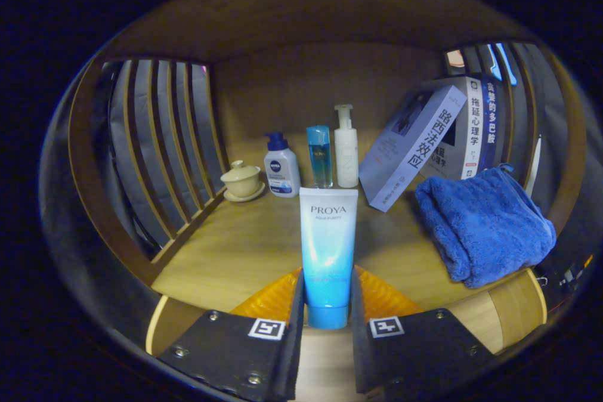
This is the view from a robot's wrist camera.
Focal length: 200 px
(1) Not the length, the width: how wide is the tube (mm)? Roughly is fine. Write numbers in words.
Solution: Thirty-three millimetres
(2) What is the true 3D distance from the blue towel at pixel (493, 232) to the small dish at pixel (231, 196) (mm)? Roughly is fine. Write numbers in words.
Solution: Four hundred fourteen millimetres
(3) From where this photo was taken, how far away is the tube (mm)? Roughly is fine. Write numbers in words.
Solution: One hundred twenty-three millimetres
